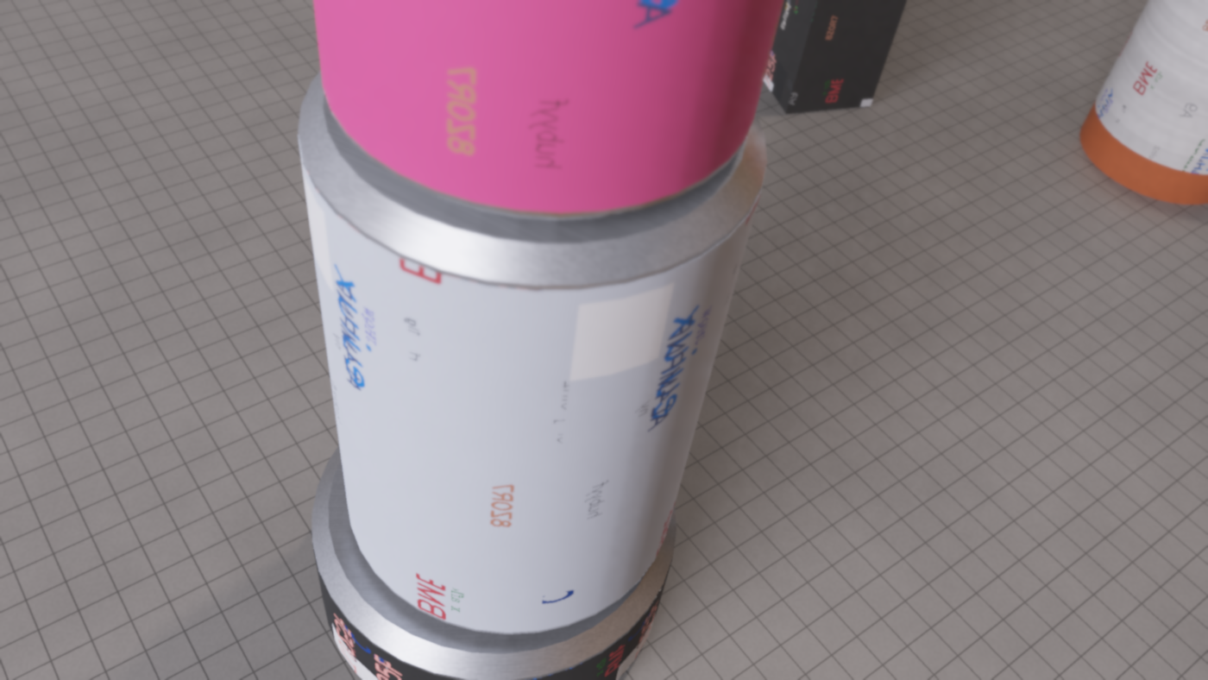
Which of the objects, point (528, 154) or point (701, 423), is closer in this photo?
point (528, 154)

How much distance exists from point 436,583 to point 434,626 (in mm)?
19

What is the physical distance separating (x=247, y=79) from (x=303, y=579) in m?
0.218

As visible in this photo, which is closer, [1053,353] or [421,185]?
[421,185]

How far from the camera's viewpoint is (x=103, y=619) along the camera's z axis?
252 mm

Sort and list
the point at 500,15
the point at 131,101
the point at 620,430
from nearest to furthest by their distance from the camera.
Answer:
the point at 500,15 → the point at 620,430 → the point at 131,101

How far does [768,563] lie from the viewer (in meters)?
0.281

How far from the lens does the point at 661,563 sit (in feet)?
0.788

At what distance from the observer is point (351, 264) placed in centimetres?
15.5

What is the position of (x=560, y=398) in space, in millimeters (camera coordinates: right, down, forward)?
(-7, 9, 162)

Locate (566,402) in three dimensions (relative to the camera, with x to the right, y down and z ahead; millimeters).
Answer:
(-6, 10, 163)

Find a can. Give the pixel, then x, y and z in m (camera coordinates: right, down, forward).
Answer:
(515, 379), at (-0.013, 0.006, 0.158)

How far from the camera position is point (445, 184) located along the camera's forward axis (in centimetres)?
13.9

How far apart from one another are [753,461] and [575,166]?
18.5cm

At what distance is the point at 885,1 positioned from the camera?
1.294ft

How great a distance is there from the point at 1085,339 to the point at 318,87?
0.282 m

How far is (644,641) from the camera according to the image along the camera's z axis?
0.836ft

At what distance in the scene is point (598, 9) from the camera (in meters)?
0.118
